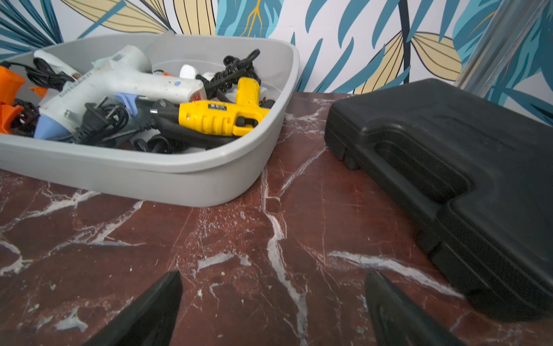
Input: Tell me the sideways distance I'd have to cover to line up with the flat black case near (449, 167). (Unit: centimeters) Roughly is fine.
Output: Right: 16 centimeters.
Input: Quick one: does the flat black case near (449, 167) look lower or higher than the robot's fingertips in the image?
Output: Higher.
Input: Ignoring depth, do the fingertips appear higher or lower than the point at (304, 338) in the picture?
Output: Higher.
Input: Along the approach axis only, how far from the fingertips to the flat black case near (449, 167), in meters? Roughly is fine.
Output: 0.10 meters.
